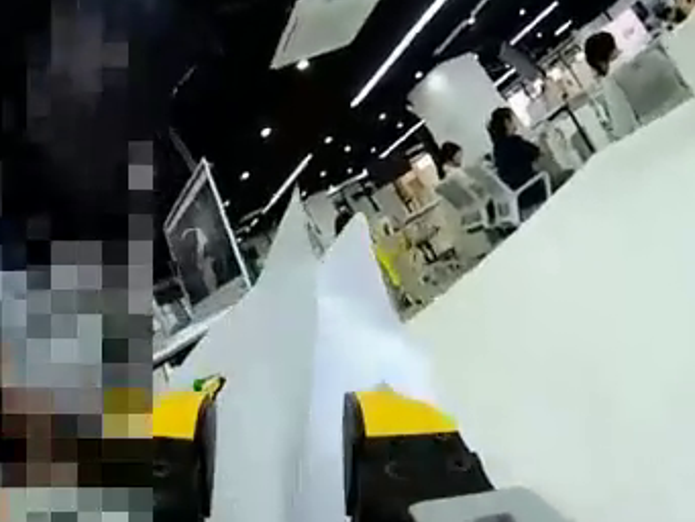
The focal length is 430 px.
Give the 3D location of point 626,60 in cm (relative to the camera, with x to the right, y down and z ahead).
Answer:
(154.2, -96.6, 174.2)

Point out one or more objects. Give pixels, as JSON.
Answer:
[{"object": "bright white floor", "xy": [683, 319]}, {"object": "papers", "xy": [286, 461]}]

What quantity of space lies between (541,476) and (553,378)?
95 millimetres

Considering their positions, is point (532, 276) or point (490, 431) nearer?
point (490, 431)

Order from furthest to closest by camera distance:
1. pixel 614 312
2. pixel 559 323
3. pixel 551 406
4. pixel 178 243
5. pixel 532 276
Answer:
pixel 178 243, pixel 532 276, pixel 559 323, pixel 614 312, pixel 551 406

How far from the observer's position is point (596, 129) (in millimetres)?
3708

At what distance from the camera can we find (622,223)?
43.5 cm

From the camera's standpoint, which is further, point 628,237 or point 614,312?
point 628,237

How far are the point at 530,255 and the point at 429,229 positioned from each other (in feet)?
15.197

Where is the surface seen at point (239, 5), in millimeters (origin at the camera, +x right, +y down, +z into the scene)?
(-796, -1994, 2840)

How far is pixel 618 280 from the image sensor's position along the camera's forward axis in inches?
12.80

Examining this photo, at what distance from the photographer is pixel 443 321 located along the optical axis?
0.541 metres

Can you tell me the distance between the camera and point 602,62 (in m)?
2.010

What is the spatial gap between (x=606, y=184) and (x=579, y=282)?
0.362m

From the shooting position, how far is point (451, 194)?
12.789 feet

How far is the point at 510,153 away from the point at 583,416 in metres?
3.186

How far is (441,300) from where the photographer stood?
2.100ft

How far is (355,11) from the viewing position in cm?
324.6
